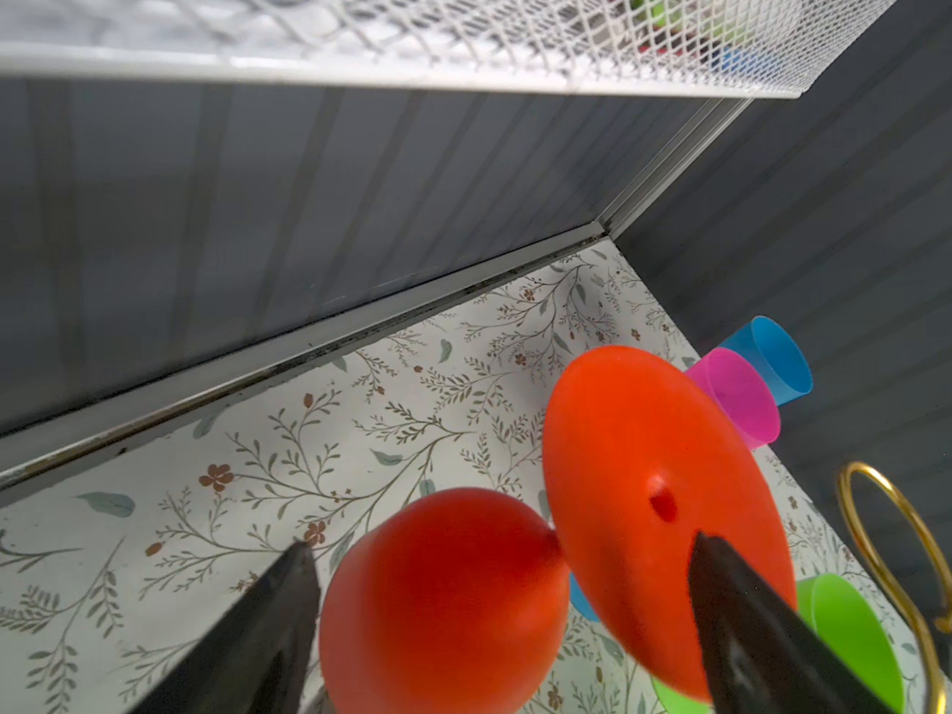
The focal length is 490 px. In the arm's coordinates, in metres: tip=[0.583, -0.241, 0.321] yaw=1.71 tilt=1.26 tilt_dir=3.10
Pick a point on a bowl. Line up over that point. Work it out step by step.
Bowl: pixel (447, 605)
Spot straight below the gripper: (367, 645)
Gap right in the image ≈ 0.017 m
Gap up in the image ≈ 0.008 m
Image right, in the arm's axes = (cos(yaw), sin(yaw)) = (cos(1.71), sin(1.71)) = (-0.139, 0.990)
Image up, in the arm's axes = (-sin(yaw), cos(yaw)) = (-0.990, -0.139)
Move = gap right · image right + gap up · image up = 0.017 · (-0.139, 0.990) + 0.008 · (-0.990, -0.139) = (-0.010, 0.016) m
New position = tip + move = (0.583, -0.241) + (-0.010, 0.016) = (0.573, -0.225) m
Length of the move = √((-0.010)² + 0.016²) = 0.019 m
Lined up already (within 0.02 m)? 0.019 < 0.02, so yes
